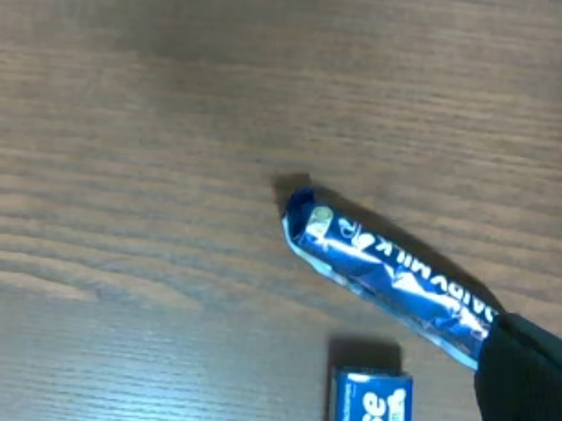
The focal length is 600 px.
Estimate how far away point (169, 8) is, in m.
0.361
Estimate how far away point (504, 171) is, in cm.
34.0
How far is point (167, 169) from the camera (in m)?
0.343
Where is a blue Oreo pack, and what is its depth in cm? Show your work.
Position in the image: (370, 392)
Edge pixels: (332, 416), (410, 416)
Size in pixels = 410 − 332 = 78 px
Actual size ≈ 3.9 cm
Depth = focal length × actual size / size in pixels = 600 × 3.9 / 78 = 30.0 cm
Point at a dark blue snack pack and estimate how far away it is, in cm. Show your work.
Position in the image: (370, 262)
Edge pixels: (371, 301), (407, 245)
Size in pixels = √((407 − 371)² + (301 − 245)²) = 67 px
Actual size ≈ 3.4 cm
Depth = focal length × actual size / size in pixels = 600 × 3.4 / 67 = 30.4 cm
